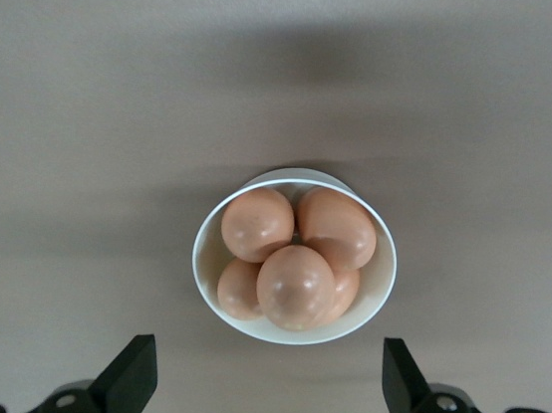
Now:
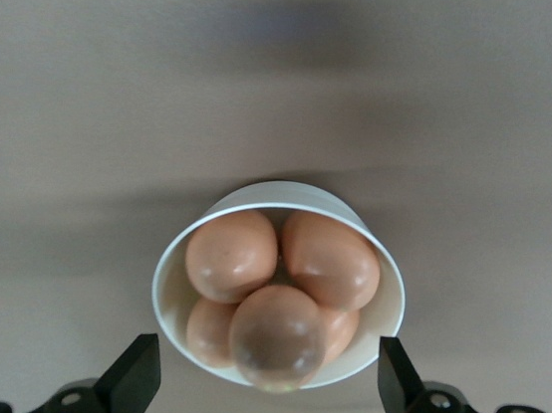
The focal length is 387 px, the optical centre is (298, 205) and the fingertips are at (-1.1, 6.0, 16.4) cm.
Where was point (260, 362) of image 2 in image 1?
[281, 304]
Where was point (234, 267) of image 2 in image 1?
[261, 230]
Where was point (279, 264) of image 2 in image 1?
[295, 233]
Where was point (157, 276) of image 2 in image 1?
[197, 242]
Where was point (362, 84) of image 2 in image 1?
[364, 92]
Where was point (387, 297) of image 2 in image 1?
[381, 264]
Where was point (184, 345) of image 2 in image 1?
[216, 304]
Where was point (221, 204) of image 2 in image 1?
[250, 183]
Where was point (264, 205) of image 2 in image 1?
[285, 181]
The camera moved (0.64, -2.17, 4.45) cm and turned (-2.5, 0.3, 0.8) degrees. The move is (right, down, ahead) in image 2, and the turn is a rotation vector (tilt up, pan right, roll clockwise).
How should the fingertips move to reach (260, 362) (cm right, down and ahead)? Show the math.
In image 1: (281, 304)
Lens distortion: small
With the camera's turn undone = (281, 304) rotated by (2.5, -0.3, -0.8) degrees = (280, 286)
Parallax in y = 286 − 362 = -76 px
Pixels from centre = 286 − 205 = 81 px
Depth = (focal length × move down − pixels from centre × move ahead) / parallax = (387 × (-2.17) − 81 × 4.45) / (-76) = (-839.79 − 360.45) / (-76) = -1200.24 / (-76) = 15.8 cm
Right of the camera = (x − centre x) × depth / focal length = (260 − 298) × 15.8 / 387 = -1.6 cm
Down from the camera = (y − centre y) × depth / focal length = (362 − 205) × 15.8 / 387 = 6.4 cm
Offset = (right, down, depth) − fingertips = (-1.6, 6.4, 15.8) − (-1.1, 6.0, 16.4) = (-0.5, 0.4, -0.6) cm
Is that point where the fingertips would close? yes
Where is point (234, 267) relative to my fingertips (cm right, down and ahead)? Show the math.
In image 1: (261, 230)
Lens distortion: small
With the camera's turn undone = (261, 230) rotated by (2.5, -0.3, -0.8) degrees = (259, 214)
Parallax in y = 214 − 267 = -53 px
Pixels from centre = 214 − 205 = 9 px
Depth = (focal length × move down − pixels from centre × move ahead) / parallax = (387 × (-2.17) − 9 × 4.45) / (-53) = (-839.79 − 40.05) / (-53) = -879.84 / (-53) = 16.6 cm
Right of the camera = (x − centre x) × depth / focal length = (234 − 298) × 16.6 / 387 = -2.7 cm
Down from the camera = (y − centre y) × depth / focal length = (267 − 205) × 16.6 / 387 = 2.7 cm
Offset = (right, down, depth) − fingertips = (-2.7, 2.7, 16.6) − (-1.1, 6.0, 16.4) = (-1.6, -3.3, 0.2) cm
Is that point where the fingertips would close? no
